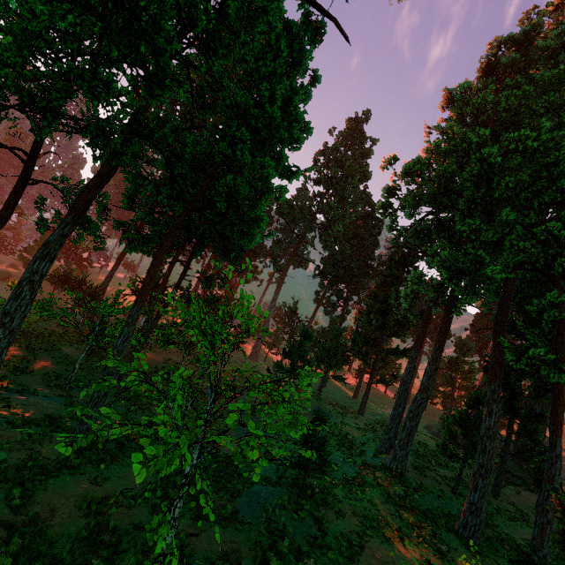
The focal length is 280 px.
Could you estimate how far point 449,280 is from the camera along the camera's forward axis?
14.9 meters

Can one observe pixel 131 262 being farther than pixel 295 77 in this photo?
Yes

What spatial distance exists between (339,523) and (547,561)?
9489mm

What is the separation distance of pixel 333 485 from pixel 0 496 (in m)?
13.1

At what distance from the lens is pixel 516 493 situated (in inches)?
803

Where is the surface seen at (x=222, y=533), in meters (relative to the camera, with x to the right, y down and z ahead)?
(-2.07, 8.59, 9.66)

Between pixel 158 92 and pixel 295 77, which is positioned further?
pixel 295 77

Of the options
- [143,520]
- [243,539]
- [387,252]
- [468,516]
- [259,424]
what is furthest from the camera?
[387,252]

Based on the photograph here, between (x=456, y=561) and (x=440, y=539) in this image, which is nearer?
(x=456, y=561)

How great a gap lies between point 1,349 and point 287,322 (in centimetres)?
4727

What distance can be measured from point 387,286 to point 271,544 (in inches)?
1220

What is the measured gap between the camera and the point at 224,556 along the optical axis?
869 centimetres

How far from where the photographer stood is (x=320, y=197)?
43.3m

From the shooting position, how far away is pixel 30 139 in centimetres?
7688

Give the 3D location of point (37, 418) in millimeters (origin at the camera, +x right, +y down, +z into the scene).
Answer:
(-10996, 6082, 12680)

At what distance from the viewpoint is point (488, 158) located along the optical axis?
569 inches

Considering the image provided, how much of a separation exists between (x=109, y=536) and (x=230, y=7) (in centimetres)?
1932

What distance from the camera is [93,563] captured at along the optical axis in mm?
6914

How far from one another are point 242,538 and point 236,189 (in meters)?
14.5

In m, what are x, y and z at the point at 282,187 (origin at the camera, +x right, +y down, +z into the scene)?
(0.02, -4.70, 13.98)

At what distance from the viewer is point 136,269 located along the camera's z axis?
74.6 m

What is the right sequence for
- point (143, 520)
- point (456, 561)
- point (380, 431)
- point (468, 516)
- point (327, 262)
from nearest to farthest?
point (143, 520) < point (456, 561) < point (468, 516) < point (380, 431) < point (327, 262)

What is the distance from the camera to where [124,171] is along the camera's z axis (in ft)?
45.4
